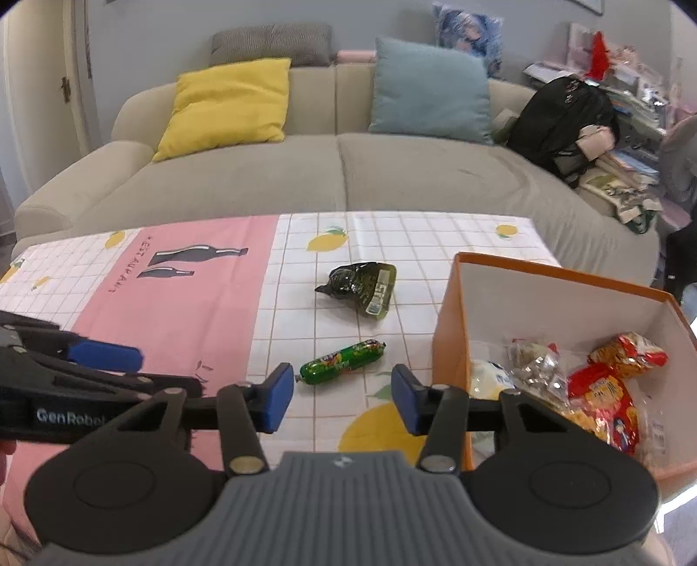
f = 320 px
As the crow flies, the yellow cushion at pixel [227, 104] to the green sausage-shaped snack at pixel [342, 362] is 98.7 centimetres.
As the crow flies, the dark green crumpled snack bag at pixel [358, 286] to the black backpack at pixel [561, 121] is 96.5 centimetres.
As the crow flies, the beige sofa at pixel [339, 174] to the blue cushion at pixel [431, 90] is 56.6 centimetres.
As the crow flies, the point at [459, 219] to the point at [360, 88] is 81.2 centimetres.
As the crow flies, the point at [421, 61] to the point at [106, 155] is 119.8 centimetres.
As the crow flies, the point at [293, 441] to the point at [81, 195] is 96.0 centimetres.
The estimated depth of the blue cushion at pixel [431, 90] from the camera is 95.5 centimetres.
